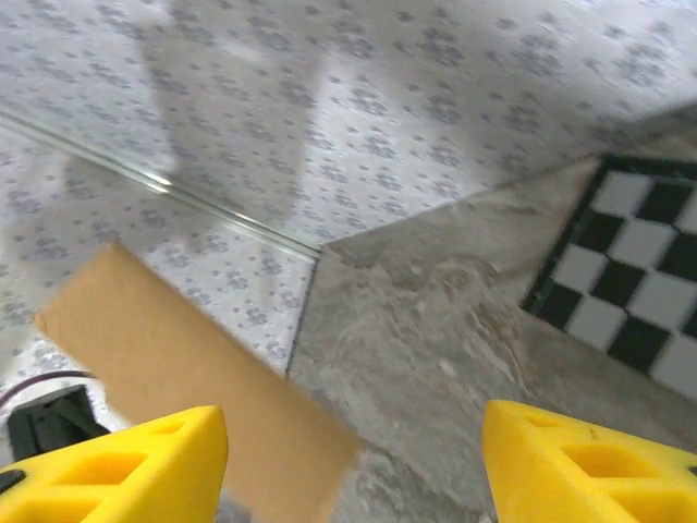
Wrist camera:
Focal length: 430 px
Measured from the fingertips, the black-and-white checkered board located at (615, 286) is thirty-seven centimetres away.
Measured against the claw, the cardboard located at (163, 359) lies left.
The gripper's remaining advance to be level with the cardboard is eight centimetres.
